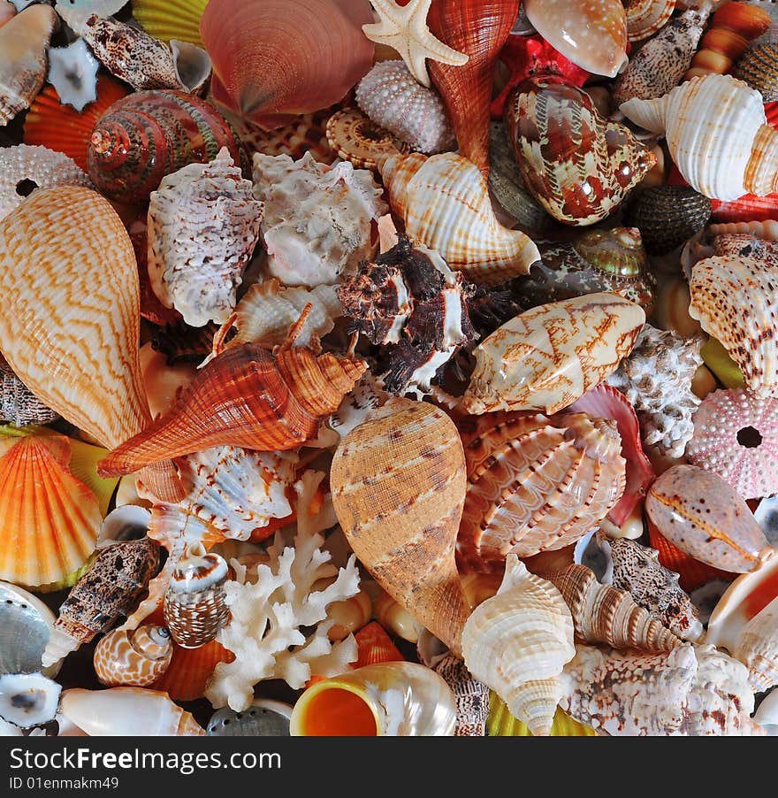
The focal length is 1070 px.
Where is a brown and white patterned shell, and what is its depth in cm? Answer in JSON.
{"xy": [552, 355], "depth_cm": 38.1}
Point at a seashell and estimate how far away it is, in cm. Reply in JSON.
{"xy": [244, 407], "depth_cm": 37.0}
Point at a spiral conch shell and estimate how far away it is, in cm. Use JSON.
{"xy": [522, 645], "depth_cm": 35.8}
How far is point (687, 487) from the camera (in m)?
0.412
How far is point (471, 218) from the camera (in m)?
0.397
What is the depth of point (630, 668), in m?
0.378
